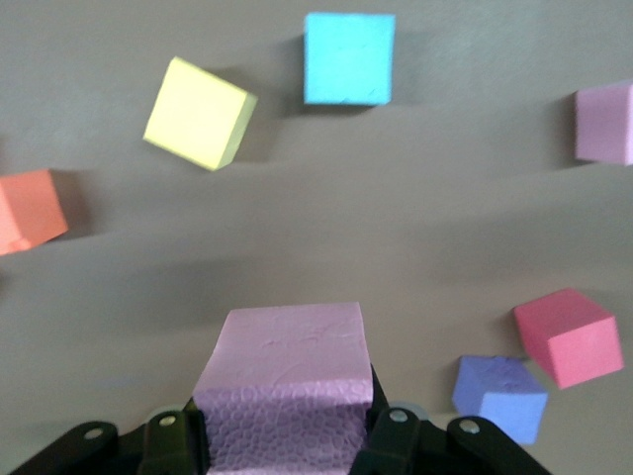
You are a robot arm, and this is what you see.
Of pixel (123,152) and pixel (251,365), the camera is farther from pixel (123,152).
In camera coordinates, pixel (185,427) has a depth of 4.3 inches.
Measured from the camera, pixel (376,456) is 3.5 inches away.
The distance from the camera to pixel (51,301) comes out to 15.6 inches.
Seen from the camera, pixel (134,88) lies at a depth of 13.1 inches.
A straight line from pixel (51,301) to pixel (123,152) would be 7.1 inches long.
The camera sees pixel (155,137) at a depth of 11.4 inches.
